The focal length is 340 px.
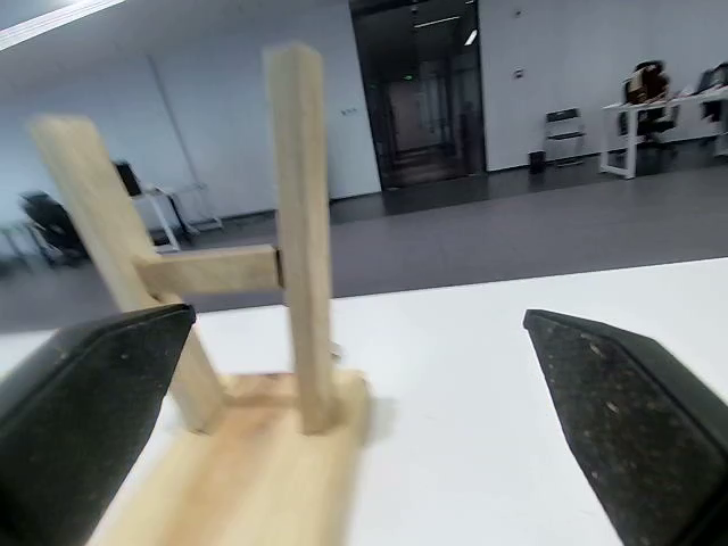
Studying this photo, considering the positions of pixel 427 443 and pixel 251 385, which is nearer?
pixel 427 443

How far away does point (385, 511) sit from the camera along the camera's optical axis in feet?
0.643

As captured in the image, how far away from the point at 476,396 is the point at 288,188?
19.9cm

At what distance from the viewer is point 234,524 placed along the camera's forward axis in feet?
0.618

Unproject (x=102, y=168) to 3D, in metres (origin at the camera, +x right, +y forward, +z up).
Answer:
(-0.175, 0.233, 0.084)

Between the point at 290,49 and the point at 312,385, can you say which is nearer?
the point at 290,49

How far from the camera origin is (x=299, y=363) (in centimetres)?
22.5

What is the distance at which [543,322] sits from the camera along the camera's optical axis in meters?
0.088

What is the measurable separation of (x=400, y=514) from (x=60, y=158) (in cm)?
29.6

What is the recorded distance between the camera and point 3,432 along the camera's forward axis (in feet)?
0.147

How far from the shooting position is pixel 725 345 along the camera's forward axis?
256 millimetres

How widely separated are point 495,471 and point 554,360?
15.4 centimetres

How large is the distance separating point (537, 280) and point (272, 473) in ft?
1.164

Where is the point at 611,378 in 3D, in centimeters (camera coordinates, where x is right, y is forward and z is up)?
(4.7, 6.5, -1.6)

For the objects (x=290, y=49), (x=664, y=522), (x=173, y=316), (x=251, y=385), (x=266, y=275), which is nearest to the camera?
(x=664, y=522)

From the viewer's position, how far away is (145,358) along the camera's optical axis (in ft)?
0.249

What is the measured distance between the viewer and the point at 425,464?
21.7 cm

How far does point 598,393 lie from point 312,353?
0.565 ft

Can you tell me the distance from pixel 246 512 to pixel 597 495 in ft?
0.616

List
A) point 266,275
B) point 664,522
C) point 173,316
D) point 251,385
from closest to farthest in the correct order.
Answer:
1. point 664,522
2. point 173,316
3. point 266,275
4. point 251,385

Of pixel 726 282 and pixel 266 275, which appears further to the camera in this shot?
pixel 726 282

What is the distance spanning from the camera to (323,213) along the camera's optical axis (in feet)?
0.665

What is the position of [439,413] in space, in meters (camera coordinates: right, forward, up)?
(0.057, 0.253, -0.089)
